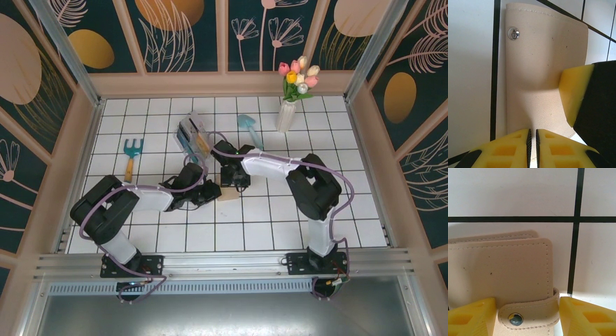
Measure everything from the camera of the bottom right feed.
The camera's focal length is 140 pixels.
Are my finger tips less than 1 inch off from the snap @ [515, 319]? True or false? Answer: true
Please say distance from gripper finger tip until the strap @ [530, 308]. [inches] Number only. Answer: 0.3
